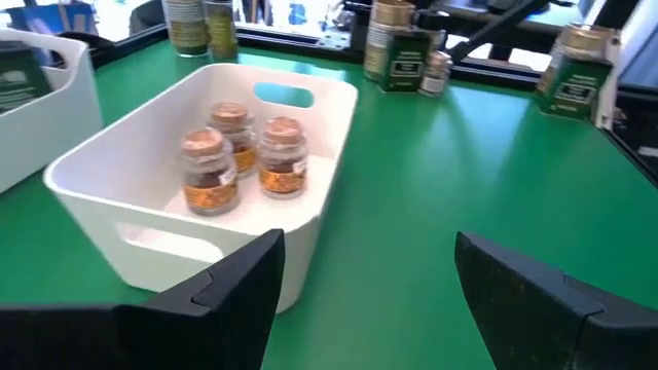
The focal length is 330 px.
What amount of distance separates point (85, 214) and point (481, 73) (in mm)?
591

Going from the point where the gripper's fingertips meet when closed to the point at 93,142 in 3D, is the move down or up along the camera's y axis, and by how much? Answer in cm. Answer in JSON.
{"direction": "up", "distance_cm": 4.6}

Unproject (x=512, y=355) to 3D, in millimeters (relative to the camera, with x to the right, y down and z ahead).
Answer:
(42, 39, 76)

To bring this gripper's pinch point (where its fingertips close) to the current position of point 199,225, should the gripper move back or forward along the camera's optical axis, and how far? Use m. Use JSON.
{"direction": "forward", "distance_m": 0.037}

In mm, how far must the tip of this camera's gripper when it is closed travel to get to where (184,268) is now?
114

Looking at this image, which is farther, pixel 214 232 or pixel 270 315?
pixel 214 232

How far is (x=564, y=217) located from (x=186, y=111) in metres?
0.35

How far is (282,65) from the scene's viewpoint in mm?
550

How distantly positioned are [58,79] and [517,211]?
0.46 m

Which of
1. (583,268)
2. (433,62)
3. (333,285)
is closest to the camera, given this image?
(333,285)

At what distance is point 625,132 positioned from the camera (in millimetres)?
569

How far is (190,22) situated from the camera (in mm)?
514

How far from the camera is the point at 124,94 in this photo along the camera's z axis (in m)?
0.42

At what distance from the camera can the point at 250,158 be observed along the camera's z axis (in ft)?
0.95

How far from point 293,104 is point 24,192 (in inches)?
11.41

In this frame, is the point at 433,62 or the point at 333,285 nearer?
the point at 333,285

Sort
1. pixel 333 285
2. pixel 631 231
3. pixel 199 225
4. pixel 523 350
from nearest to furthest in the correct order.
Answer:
pixel 523 350 < pixel 199 225 < pixel 333 285 < pixel 631 231

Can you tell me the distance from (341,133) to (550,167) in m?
0.25

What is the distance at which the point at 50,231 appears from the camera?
0.24m

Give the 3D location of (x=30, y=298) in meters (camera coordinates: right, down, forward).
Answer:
(-0.181, 0.066, 0.198)

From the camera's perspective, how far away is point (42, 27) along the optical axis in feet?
7.45

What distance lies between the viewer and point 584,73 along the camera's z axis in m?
0.45

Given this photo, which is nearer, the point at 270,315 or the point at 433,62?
the point at 270,315

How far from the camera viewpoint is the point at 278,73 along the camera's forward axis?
0.982 feet

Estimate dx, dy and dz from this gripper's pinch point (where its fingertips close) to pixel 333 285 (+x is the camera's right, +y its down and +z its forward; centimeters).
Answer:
(-0.9, 4.6, 11.5)

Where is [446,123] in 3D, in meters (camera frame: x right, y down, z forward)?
(0.150, -0.084, 0.432)

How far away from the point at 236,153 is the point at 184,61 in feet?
1.11
